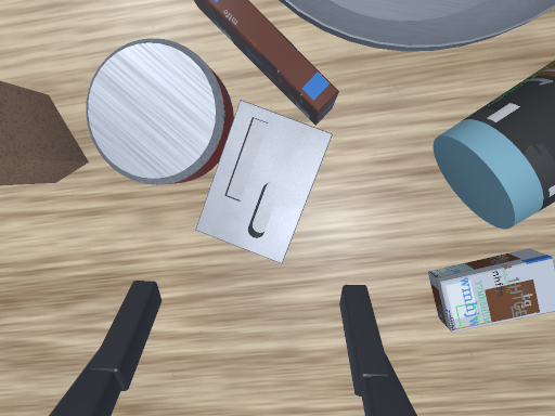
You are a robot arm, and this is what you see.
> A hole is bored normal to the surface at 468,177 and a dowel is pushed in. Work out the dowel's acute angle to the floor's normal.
~90 degrees.
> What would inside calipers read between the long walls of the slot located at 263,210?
~0.9 cm.
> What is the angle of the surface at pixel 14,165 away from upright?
~0 degrees.
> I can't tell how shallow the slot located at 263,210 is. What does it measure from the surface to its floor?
~1.6 cm.
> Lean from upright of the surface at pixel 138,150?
~90 degrees.
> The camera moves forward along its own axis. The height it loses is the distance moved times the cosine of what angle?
~8 degrees.
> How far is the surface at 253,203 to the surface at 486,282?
~14.8 cm.
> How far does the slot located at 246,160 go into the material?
~0.5 cm.
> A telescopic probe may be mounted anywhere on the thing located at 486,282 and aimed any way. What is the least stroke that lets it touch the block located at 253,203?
~9.5 cm.
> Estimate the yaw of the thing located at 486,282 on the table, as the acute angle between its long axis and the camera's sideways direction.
~15 degrees.
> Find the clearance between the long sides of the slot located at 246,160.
~0.9 cm.
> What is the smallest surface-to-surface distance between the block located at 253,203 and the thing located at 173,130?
~0.8 cm.
